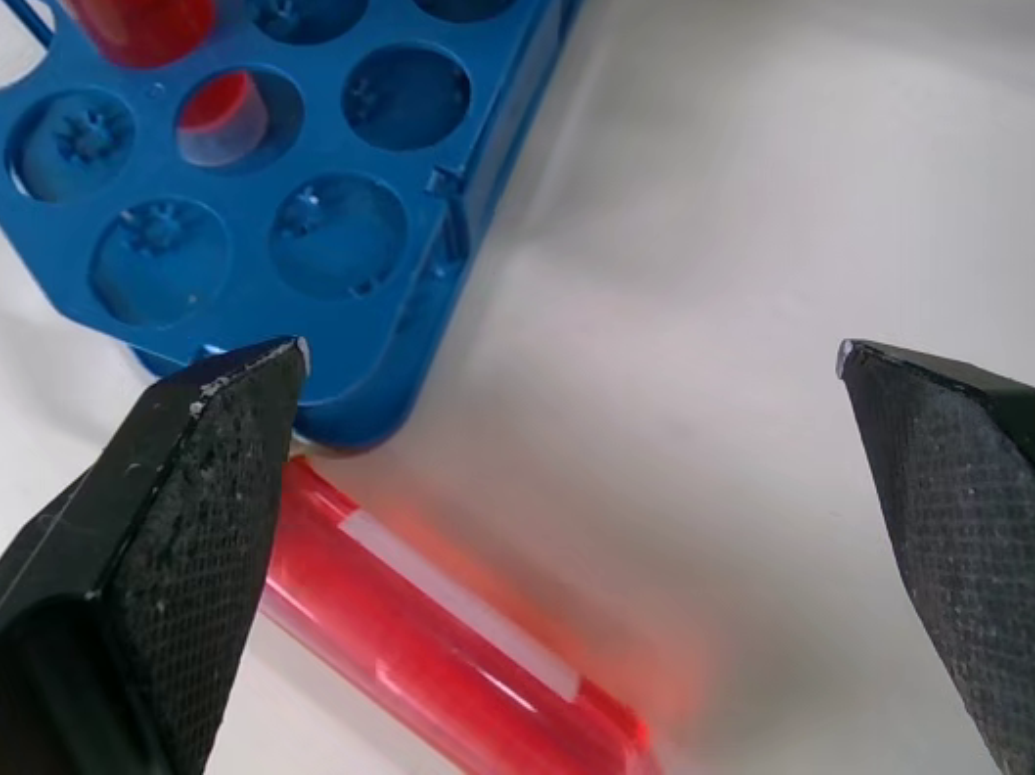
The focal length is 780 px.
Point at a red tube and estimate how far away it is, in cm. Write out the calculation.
Position in the image: (415, 638)
Edge pixels: (399, 717), (484, 605)
Apparent span = √((484 − 399)² + (717 − 605)²) = 141 px
Real span ≈ 2.6 cm
Depth = focal length × real span ÷ apparent span = 780 × 2.6 ÷ 141 = 14.4 cm
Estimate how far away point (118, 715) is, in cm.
5.9
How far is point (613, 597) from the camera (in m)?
0.168
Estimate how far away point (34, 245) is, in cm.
15.6
